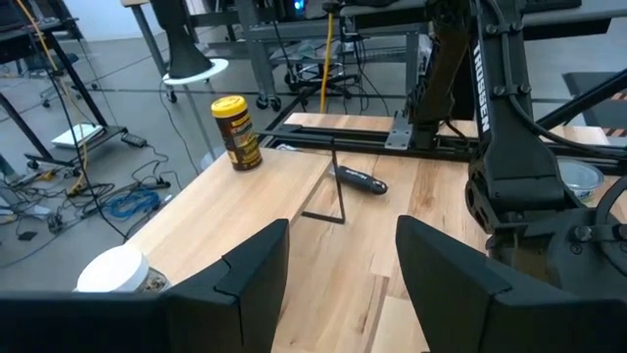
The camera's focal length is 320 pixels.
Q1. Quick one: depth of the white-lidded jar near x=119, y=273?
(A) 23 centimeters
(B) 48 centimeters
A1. A

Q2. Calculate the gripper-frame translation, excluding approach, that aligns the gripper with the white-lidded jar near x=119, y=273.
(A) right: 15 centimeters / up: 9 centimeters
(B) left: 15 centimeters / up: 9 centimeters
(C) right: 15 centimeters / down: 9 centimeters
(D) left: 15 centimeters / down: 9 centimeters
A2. D

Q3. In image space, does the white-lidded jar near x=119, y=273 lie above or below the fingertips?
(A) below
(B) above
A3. A

